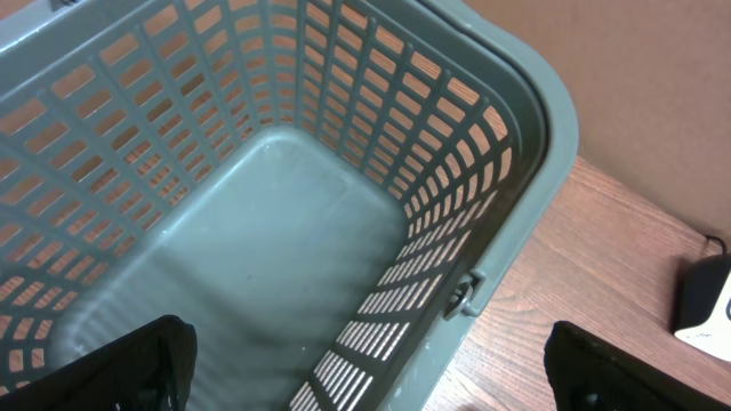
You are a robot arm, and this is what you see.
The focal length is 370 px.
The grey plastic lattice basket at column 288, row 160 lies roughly 39.6 cm from the fingertips.
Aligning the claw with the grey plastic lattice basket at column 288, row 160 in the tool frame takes 9.9 cm left and 8.2 cm down.
